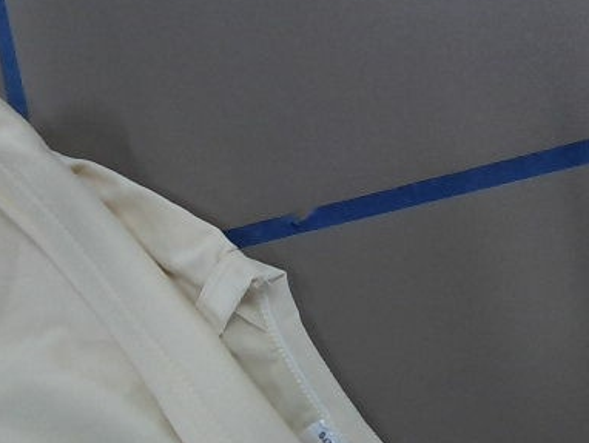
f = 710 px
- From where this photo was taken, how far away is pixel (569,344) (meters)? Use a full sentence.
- In this image, the depth of pixel (569,344) is roughly 0.295 m.
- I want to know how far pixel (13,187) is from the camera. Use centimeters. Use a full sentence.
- In camera coordinates, pixel (13,187) has a depth of 34.4 cm.
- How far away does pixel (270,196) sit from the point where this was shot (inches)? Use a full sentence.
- Pixel (270,196) is at a depth of 12.8 in.
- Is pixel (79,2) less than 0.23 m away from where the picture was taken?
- No.
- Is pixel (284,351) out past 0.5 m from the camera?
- No.
